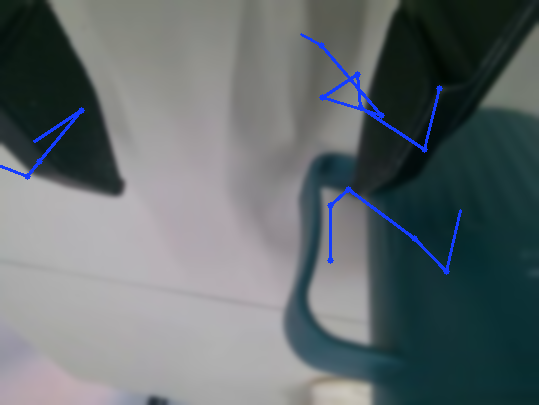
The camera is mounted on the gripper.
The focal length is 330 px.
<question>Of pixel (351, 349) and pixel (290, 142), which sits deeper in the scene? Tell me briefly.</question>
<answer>Pixel (290, 142) lies farther out.</answer>
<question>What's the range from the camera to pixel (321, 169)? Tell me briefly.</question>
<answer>The camera is 13.6 centimetres from pixel (321, 169).</answer>
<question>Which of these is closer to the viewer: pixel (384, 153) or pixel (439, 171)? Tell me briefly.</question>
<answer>Pixel (384, 153) is closer.</answer>
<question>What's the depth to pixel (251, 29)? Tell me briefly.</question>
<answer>Roughly 11.2 centimetres from the viewpoint.</answer>
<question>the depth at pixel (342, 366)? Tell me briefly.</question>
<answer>Its depth is about 8.4 centimetres.</answer>
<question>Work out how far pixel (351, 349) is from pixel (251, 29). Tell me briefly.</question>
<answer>10.3 centimetres or so.</answer>
